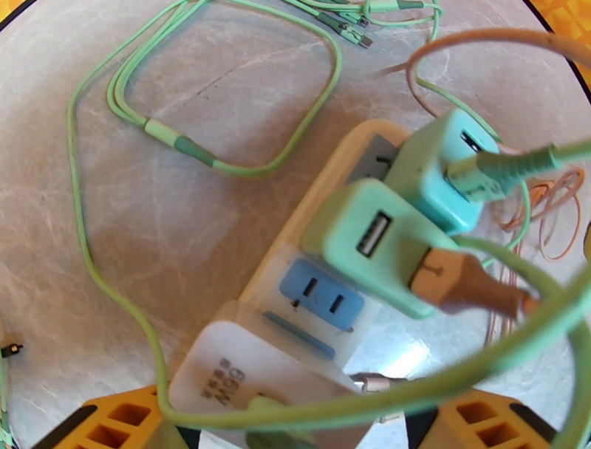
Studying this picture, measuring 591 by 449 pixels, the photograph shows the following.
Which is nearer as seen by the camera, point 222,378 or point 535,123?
point 222,378

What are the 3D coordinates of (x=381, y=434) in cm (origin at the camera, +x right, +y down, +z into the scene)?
(4.8, 11.5, 14.8)

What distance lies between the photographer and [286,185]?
152mm

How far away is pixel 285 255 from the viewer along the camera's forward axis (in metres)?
0.121

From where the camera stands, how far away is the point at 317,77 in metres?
0.162

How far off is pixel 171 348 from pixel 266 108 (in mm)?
131

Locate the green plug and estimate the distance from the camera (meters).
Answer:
[369, 239], 0.080 meters

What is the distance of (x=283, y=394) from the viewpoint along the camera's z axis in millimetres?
72

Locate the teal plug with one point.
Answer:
(432, 167)

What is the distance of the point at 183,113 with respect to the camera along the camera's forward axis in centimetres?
14.6

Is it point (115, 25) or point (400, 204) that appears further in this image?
point (115, 25)

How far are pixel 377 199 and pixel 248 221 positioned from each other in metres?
0.080

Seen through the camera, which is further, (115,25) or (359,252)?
(115,25)

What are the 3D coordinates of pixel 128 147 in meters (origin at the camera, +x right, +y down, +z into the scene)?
(-0.089, -0.046, 0.139)

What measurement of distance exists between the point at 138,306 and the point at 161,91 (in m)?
0.114

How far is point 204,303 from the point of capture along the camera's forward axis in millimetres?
140

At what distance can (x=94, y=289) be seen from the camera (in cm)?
12.9

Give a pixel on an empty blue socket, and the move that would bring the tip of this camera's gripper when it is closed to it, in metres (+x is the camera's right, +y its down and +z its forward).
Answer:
[322,293], offset (0.007, -0.026, 0.030)

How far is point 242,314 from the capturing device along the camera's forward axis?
0.296 feet

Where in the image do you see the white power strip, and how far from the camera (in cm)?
(267, 295), 11.8 cm

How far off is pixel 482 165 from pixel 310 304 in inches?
3.14
